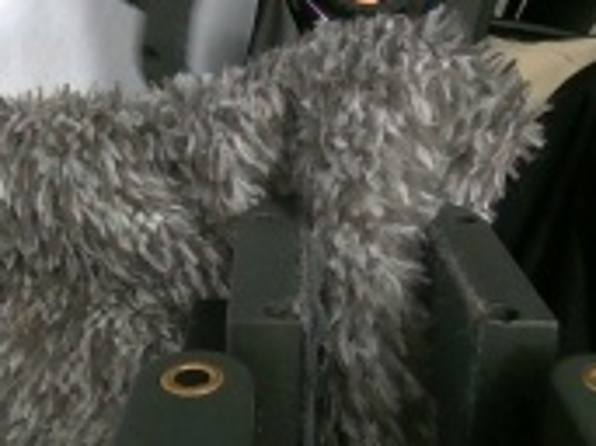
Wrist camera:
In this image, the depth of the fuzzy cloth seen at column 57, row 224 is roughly 11.0 cm.
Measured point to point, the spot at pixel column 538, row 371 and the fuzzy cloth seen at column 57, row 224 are 7.0 cm apart.
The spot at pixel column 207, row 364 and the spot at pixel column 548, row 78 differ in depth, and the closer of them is the spot at pixel column 207, row 364.
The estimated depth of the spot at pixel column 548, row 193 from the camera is 31.8 cm.
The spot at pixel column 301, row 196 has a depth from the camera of 9.9 cm.
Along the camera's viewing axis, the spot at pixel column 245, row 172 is 10.4 cm out.
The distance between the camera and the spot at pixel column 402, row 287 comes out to 9.0 cm.
